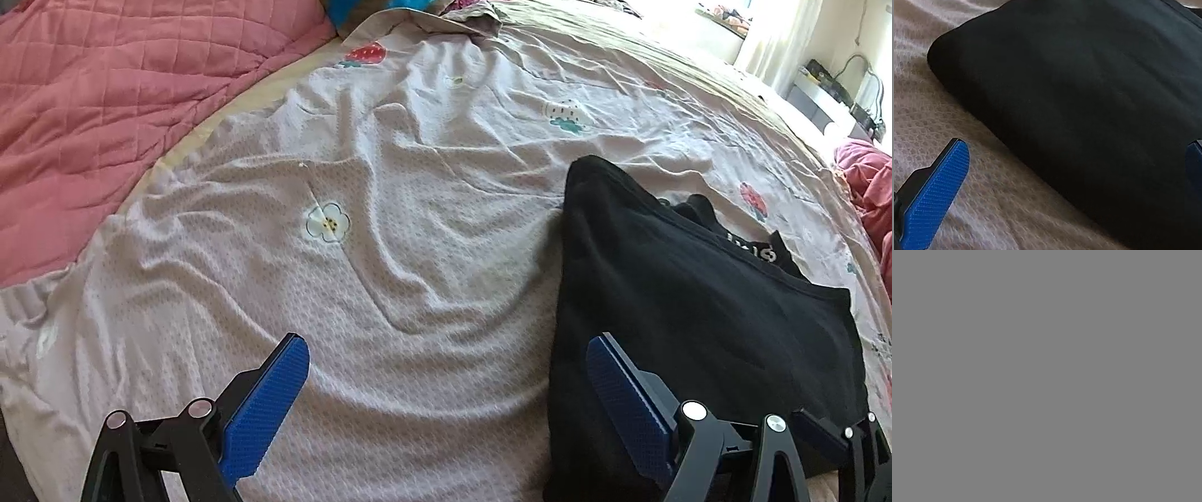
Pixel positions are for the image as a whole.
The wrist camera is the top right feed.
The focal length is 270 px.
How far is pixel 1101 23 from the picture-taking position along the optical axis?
180mm

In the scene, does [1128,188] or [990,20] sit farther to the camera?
[990,20]

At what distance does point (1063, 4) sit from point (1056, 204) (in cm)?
14.5

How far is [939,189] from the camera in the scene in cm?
9.2

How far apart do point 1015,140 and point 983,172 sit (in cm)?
2.4

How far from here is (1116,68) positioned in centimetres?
15.7

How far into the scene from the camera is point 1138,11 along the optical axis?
19.0 cm

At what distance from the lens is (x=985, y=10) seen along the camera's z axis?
0.693 feet

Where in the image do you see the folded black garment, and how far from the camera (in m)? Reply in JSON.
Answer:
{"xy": [1149, 104], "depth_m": 0.142}

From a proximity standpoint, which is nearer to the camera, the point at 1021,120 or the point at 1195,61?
the point at 1021,120

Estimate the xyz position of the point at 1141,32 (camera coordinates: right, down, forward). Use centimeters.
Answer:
(6.7, -6.4, 17.4)

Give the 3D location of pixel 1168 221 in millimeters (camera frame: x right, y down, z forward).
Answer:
(55, 49, 114)

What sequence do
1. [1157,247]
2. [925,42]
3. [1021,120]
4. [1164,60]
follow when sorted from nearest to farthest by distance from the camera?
1. [1157,247]
2. [1021,120]
3. [1164,60]
4. [925,42]

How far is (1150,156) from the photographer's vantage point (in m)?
0.127

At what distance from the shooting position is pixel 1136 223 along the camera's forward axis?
0.117m

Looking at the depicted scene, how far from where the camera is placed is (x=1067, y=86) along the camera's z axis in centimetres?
14.4

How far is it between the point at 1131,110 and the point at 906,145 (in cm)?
12.6
